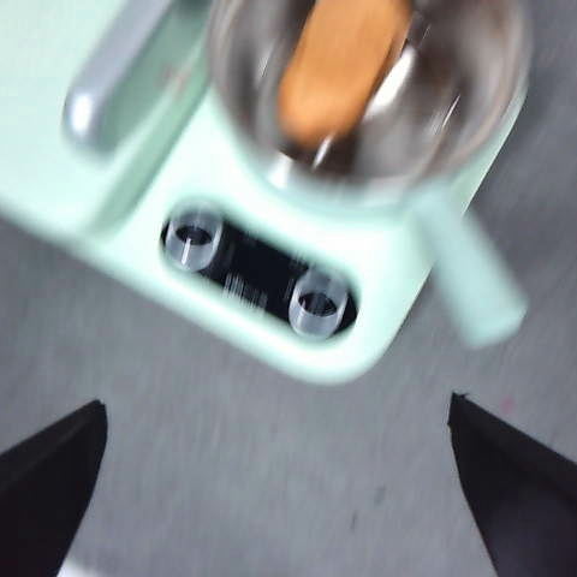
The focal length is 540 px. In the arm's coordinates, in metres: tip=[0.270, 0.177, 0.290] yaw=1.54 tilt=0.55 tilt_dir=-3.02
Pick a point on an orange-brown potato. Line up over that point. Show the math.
Orange-brown potato: at (340, 61)
Spot straight below the gripper: (310, 392)
Offset right in the picture ≈ 0.019 m
Offset up in the picture ≈ 0.166 m
Picture right, in the arm's axes = (cos(yaw), sin(yaw)) = (cos(1.54), sin(1.54)) = (0.031, 1.000)
Picture up, in the arm's axes = (-sin(yaw), cos(yaw)) = (-1.000, 0.031)
Move = offset right * picture right + offset up * picture up = 0.019 * (0.031, 1.000) + 0.166 * (-1.000, 0.031) = (-0.165, 0.024) m
Target = tip + move = (0.270, 0.177) + (-0.165, 0.024) = (0.105, 0.201) m
Distance to move = sqrt((-0.165)^2 + 0.024^2) = 0.167 m
Lined up already (within 0.02 m)? 0.167 >= 0.02, so no
